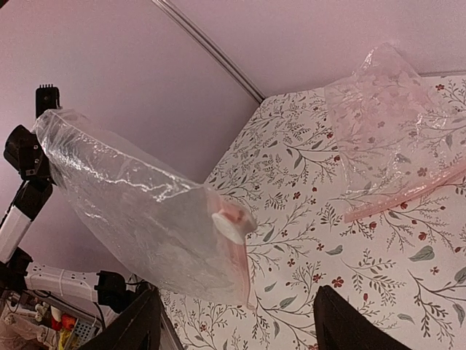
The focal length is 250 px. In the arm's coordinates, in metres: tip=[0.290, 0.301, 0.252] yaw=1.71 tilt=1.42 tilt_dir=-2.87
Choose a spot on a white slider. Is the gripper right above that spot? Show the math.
White slider: pixel (231, 226)
Going straight down, the gripper lands at: (381, 345)
Error right in the image ≈ -0.006 m
Error up in the image ≈ 0.047 m
Image right, in the arm's axes = (cos(yaw), sin(yaw)) = (cos(1.71), sin(1.71)) = (-0.139, 0.990)
Image up, in the arm's axes = (-sin(yaw), cos(yaw)) = (-0.990, -0.139)
Move = error right · image right + error up · image up = -0.006 · (-0.139, 0.990) + 0.047 · (-0.990, -0.139) = (-0.046, -0.012) m
Target = tip + move = (0.290, 0.301) + (-0.046, -0.012) = (0.244, 0.289) m
Distance to move = √((-0.046)² + (-0.012)²) = 0.048 m
Lined up (within 0.02 m)? 0.048 ≥ 0.02, so no
